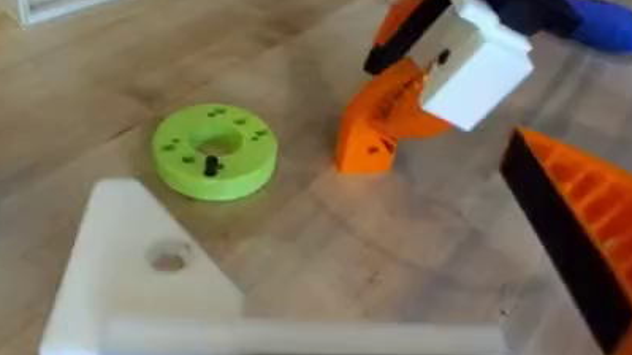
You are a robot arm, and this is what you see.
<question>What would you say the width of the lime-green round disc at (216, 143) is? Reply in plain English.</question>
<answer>About 3.4 inches.</answer>
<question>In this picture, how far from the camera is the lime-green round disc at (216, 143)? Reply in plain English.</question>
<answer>16.9 inches, roughly.</answer>
